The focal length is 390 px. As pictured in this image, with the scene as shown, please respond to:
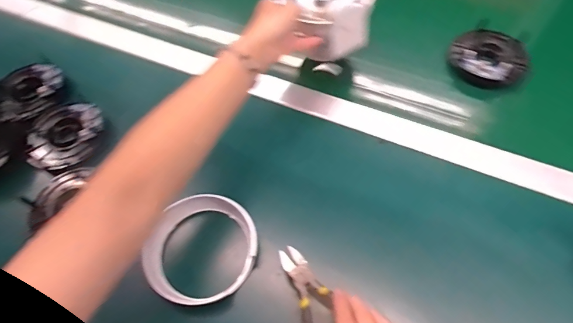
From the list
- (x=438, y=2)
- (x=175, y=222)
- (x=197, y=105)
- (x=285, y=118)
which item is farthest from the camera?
(x=438, y=2)

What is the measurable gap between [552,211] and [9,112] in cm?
72.9

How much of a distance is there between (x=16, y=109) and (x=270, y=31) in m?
0.405

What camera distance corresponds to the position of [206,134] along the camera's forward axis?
383 millimetres

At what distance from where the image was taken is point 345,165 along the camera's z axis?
20.47 inches

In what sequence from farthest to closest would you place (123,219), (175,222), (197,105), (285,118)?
(285,118) > (175,222) > (197,105) > (123,219)

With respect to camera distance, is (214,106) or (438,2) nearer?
(214,106)

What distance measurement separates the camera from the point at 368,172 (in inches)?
20.54

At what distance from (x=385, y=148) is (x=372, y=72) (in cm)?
17.5

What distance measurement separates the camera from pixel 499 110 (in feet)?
3.329

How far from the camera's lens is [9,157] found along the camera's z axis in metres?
0.507

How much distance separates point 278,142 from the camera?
0.515m

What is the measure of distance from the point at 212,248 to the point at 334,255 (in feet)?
0.564

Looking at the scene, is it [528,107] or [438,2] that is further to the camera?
[528,107]

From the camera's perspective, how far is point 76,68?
2.186 feet

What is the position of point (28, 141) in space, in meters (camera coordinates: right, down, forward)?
(-0.340, -0.026, 0.508)

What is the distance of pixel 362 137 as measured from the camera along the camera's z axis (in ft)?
1.665

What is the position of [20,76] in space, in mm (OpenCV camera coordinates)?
(-385, -122, 558)

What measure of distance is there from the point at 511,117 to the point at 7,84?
1097mm

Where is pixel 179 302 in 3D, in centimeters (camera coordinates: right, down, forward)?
(-10.8, 14.2, 38.7)

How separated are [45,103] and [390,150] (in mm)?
486

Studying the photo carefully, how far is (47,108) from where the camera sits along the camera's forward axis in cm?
54.0
